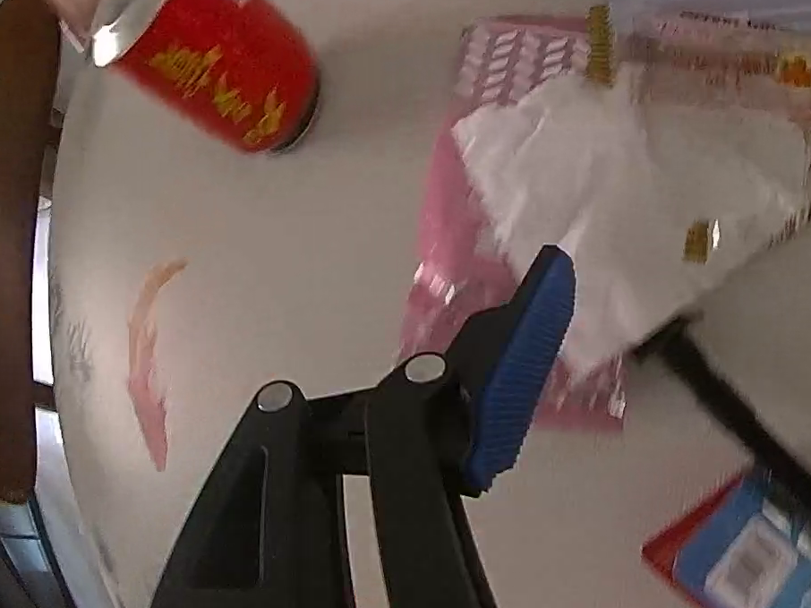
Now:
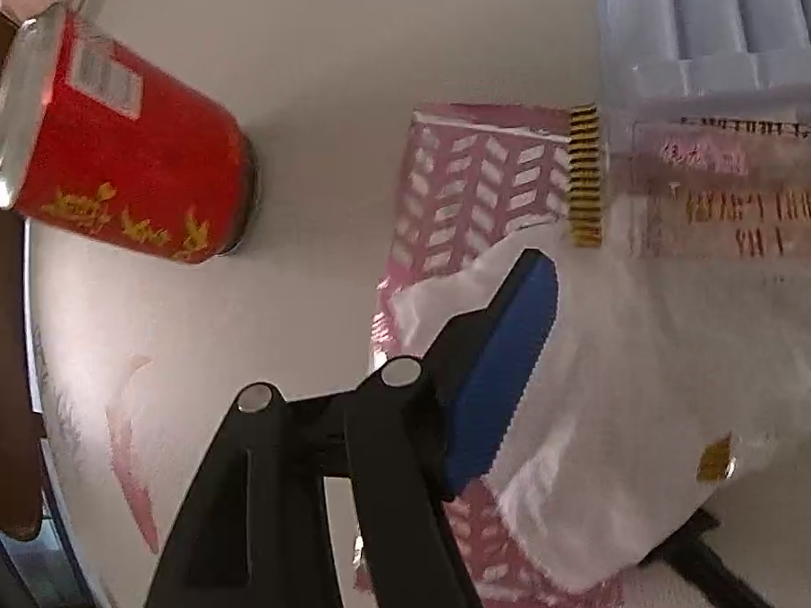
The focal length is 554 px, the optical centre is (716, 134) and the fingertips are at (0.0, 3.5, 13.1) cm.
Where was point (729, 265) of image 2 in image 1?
[704, 111]
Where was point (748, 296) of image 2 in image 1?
[718, 136]
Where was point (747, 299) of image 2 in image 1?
[718, 138]
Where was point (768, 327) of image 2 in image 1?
[734, 158]
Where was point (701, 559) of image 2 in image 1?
[691, 356]
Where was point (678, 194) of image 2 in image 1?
[666, 55]
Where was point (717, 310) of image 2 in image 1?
[695, 147]
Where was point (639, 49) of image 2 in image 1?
out of view
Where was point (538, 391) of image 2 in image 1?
[562, 197]
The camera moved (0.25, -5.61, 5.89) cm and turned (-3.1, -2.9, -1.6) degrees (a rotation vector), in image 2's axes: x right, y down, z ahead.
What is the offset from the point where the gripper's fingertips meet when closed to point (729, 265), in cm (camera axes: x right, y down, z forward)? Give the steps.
In image 1: (704, 111)
Lens distortion: small
With the camera's turn undone = (704, 111) rotated by (3.1, 2.9, 1.6) degrees = (733, 81)
Shift in y = 81 - 265 = -184 px
Pixels from centre = 81 - 134 = -53 px
Depth = (focal length * move down - pixels from centre * move ahead) / shift = (554 * (-5.61) - (-53) * 5.89) / (-184) = (-3107.94 - (-312.17)) / (-184) = -2795.77 / (-184) = 15.2 cm
Right of the camera = (x - centre x) * depth / focal length = (729 - 716) * 15.2 / 554 = 0.4 cm
Down from the camera = (y - centre y) * depth / focal length = (265 - 134) * 15.2 / 554 = 3.6 cm
Offset = (right, down, depth) - fingertips = (0.4, 3.6, 15.2) - (0.0, 3.5, 13.1) = (0.4, 0.1, 2.1) cm
Would the fingertips close on that exact spot? no
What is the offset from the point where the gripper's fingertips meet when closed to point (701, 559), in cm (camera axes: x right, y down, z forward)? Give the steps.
In image 1: (691, 356)
Lens distortion: too large to triangulate
Depth: about 12.6 cm
Right of the camera: about -0.4 cm
Down from the camera: about 12.4 cm
Offset = (right, down, depth) - fingertips = (-0.4, 12.4, 12.6) - (0.0, 3.5, 13.1) = (-0.4, 8.9, -0.5) cm
Would the fingertips close on that exact spot? no
